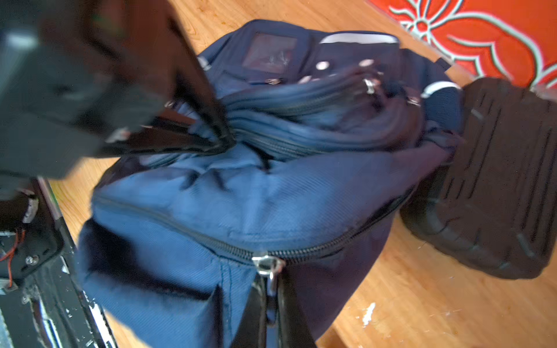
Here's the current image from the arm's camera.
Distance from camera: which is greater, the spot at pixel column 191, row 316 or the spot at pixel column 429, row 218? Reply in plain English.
It's the spot at pixel column 429, row 218.
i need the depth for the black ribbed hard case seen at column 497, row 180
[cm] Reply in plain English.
Depth: 24.2 centimetres.
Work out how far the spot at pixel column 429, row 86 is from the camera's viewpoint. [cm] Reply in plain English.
Approximately 27.8 centimetres.
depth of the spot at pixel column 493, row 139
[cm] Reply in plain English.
Around 25.7 centimetres.
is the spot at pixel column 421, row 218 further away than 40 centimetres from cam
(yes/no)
No
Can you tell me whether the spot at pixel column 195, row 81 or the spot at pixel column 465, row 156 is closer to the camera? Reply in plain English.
The spot at pixel column 195, row 81, by the look of it.
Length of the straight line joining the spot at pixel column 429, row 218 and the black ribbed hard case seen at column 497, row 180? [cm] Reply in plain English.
About 9.6 centimetres apart.
